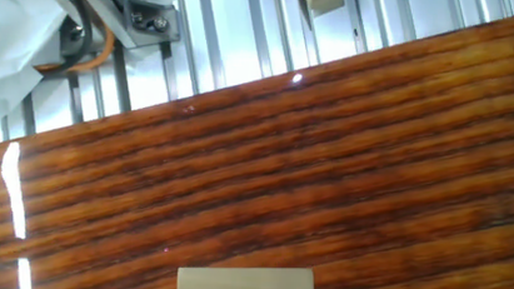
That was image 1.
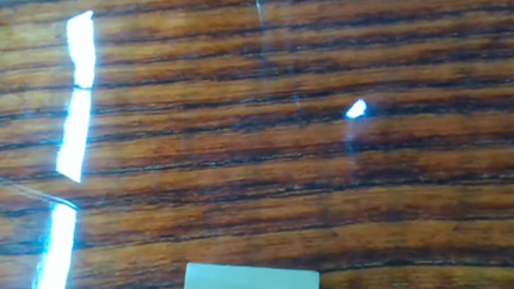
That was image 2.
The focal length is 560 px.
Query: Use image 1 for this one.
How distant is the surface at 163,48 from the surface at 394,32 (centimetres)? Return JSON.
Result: {"value_cm": 19.0}
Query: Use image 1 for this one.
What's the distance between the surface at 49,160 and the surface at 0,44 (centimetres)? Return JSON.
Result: {"value_cm": 9.8}
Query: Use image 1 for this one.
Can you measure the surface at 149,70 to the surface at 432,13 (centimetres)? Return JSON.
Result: {"value_cm": 23.6}
